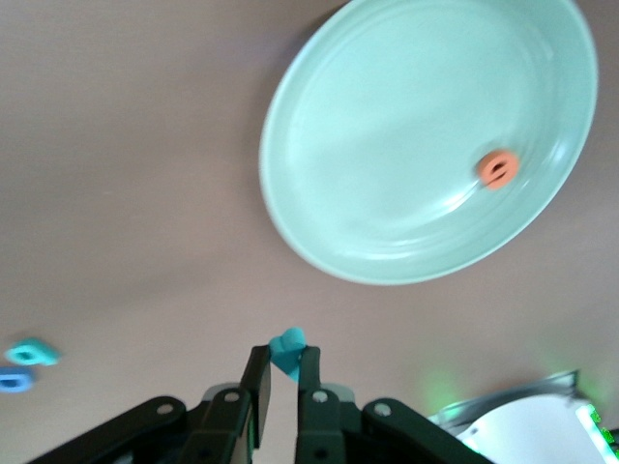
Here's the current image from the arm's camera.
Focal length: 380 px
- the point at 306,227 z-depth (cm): 25
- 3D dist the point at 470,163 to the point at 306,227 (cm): 12
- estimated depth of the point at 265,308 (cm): 32
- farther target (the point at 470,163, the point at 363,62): point at 470,163
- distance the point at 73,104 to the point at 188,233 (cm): 10
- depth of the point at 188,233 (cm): 26
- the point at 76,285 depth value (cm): 28
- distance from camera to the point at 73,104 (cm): 20
